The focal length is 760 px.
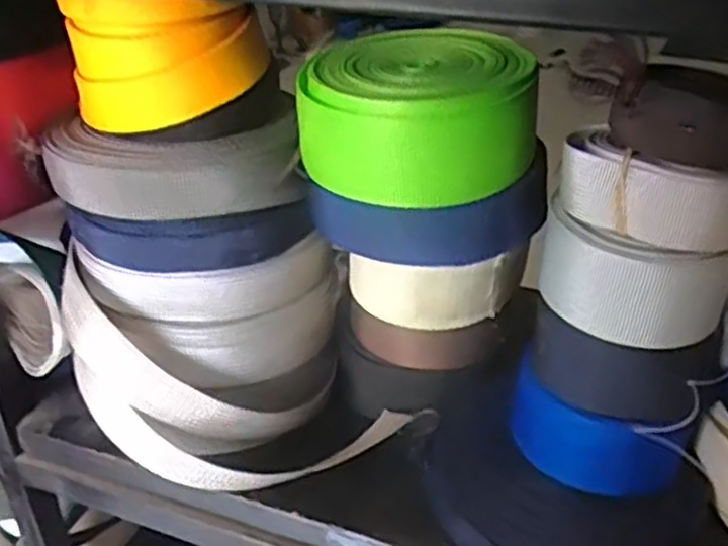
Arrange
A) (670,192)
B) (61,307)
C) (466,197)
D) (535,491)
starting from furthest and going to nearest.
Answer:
(61,307), (535,491), (466,197), (670,192)

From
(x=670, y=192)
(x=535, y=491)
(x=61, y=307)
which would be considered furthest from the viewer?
(x=61, y=307)

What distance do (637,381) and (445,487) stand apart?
100 millimetres

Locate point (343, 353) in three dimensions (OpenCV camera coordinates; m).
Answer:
(-0.011, 0.042, 0.402)

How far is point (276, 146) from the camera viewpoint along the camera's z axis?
1.148ft

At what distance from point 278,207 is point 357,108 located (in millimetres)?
81

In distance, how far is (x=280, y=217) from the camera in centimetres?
35.6

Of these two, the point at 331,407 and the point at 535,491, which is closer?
the point at 535,491

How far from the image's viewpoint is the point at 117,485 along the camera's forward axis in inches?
15.00

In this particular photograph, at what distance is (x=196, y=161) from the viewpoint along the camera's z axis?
34.0 cm

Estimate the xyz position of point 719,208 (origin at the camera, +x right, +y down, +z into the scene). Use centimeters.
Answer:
(12.7, -2.3, 27.2)

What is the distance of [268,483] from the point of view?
0.36 meters

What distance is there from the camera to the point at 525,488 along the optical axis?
0.34m

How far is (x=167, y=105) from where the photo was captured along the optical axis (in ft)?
1.10

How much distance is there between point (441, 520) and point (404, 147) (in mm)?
167

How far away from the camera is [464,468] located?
35.2 centimetres

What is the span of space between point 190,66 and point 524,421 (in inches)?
8.51

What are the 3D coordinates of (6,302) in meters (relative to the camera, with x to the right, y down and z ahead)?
(-0.179, 0.015, 0.383)

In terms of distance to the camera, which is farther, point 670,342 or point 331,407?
point 331,407

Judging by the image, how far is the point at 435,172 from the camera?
0.29 metres

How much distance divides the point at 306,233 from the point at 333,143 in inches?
2.81

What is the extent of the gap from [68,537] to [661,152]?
423mm

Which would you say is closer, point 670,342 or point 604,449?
point 670,342
